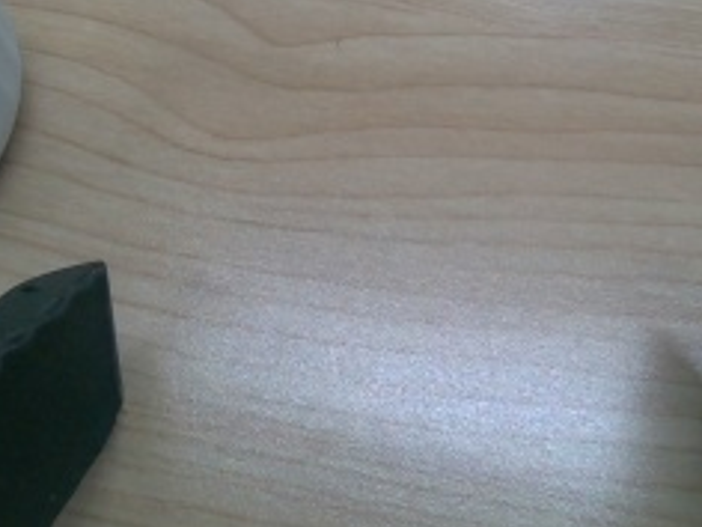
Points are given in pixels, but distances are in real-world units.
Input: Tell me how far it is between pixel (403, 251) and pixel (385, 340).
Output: 0.6 inches.
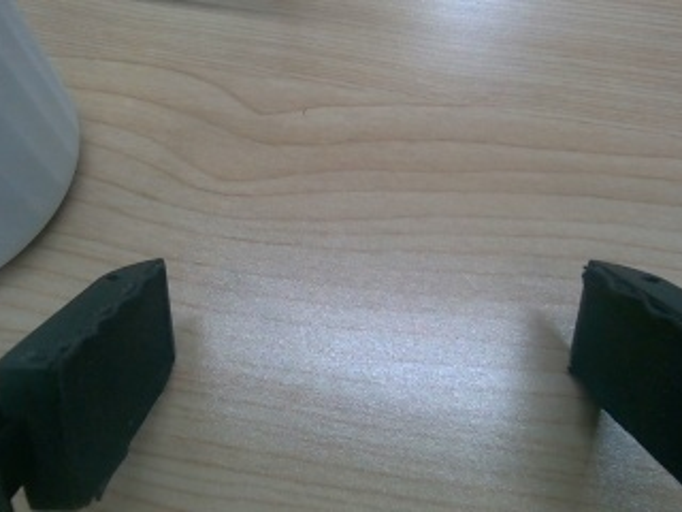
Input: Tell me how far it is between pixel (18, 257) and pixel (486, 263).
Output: 4.5 inches.
